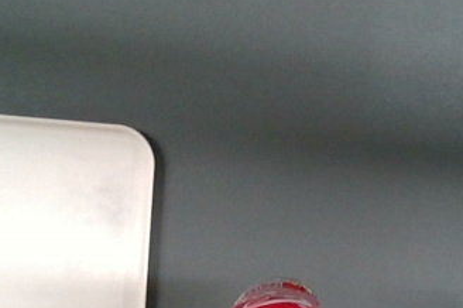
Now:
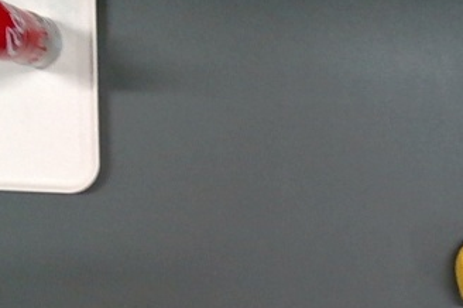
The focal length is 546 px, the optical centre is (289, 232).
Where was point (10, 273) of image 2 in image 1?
out of view
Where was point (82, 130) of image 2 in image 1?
out of view
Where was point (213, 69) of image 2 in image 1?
[276, 278]
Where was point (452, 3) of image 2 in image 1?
out of view
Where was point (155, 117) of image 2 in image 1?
out of view
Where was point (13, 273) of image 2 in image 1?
out of view
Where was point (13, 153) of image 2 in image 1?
out of view
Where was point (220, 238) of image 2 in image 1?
out of view
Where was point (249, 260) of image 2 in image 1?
out of view
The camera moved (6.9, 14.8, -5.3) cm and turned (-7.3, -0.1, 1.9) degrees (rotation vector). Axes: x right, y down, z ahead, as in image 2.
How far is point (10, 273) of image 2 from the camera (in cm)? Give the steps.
Match in image 1: out of view, so can't triangulate
Depth ≈ 61.1 cm
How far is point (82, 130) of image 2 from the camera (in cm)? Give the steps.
Match in image 1: out of view, so can't triangulate
Depth ≈ 57.8 cm
